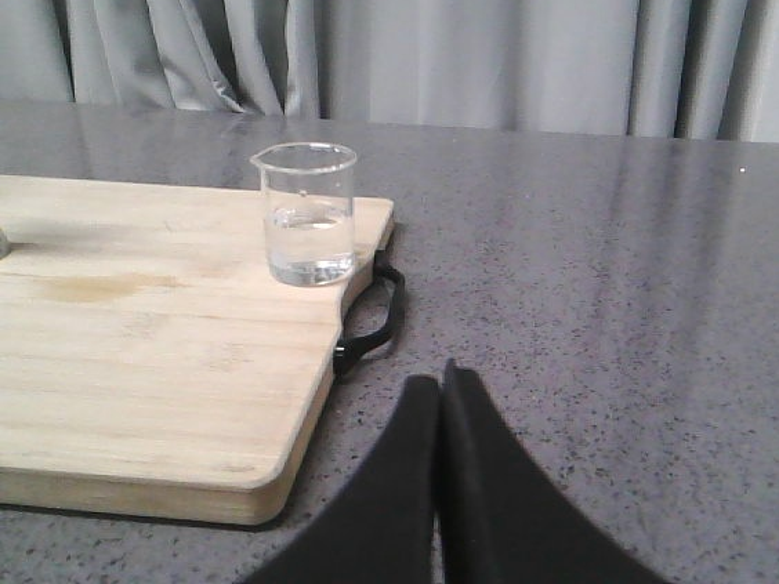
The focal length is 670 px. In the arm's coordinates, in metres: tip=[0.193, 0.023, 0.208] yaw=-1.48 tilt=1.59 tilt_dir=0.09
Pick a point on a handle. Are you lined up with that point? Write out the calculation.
Handle: pixel (373, 320)
Spot straight below the gripper: below the image
Offset right in the image ≈ -0.035 m
Offset up in the image ≈ 0.209 m
Image right, in the arm's axes = (cos(yaw), sin(yaw)) = (cos(-1.48), sin(-1.48)) = (0.091, -0.996)
Image up, in the arm's axes = (-sin(yaw), cos(yaw)) = (0.996, 0.091)
Move = offset right × image right + offset up × image up = -0.035 × (0.091, -0.996) + 0.209 × (0.996, 0.091) = (0.205, 0.054) m
Target = tip + move = (0.193, 0.023) + (0.205, 0.054) = (0.398, 0.077) m
Distance to move = √(0.205² + 0.054²) = 0.212 m
Lined up (within 0.02 m)? 0.212 ≥ 0.02, so no
